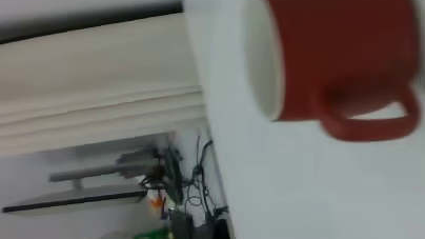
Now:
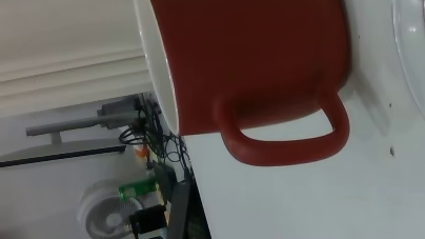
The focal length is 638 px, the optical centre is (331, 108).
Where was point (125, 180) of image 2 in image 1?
[137, 231]
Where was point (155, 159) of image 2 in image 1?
[171, 207]
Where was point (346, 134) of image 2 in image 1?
[419, 116]
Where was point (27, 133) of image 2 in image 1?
[50, 178]
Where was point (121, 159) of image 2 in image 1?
[136, 209]
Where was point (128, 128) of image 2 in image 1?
[145, 178]
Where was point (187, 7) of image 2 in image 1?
[295, 10]
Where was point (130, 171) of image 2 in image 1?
[143, 221]
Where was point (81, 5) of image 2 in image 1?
[131, 46]
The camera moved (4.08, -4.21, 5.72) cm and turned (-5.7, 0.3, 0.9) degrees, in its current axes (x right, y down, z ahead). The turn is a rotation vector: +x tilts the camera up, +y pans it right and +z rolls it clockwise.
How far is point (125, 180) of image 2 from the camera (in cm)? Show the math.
Same point in image 1: (137, 231)
Lens distortion: small
Corrected for the turn = (137, 231) rotated by (5.7, -0.3, -0.9) degrees = (138, 169)
Parallax in x = 138 − 125 = 13 px
Pixels from centre = 138 − 331 = -193 px
Depth = (focal length × move right − pixels from centre × move ahead) ÷ parallax = (638 × 4.08 − (-193) × 5.72) ÷ 13 = (2603.04 − (-1103.96)) ÷ 13 = 3707 ÷ 13 = 285.2 cm
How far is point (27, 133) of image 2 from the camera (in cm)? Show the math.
Same point in image 1: (50, 178)
Lens distortion: too large to triangulate
Estimated depth ≈ 195.9 cm
